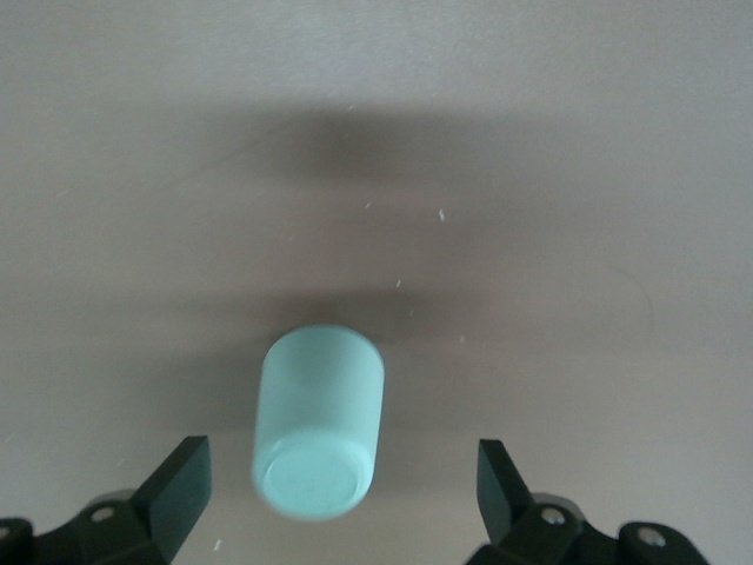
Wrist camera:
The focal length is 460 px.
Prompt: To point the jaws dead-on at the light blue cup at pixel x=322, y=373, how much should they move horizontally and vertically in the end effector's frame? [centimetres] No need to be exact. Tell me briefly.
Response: About 2 cm to the left and 1 cm up.

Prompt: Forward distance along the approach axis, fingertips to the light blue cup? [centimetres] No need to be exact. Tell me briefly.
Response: The light blue cup: 7 cm.

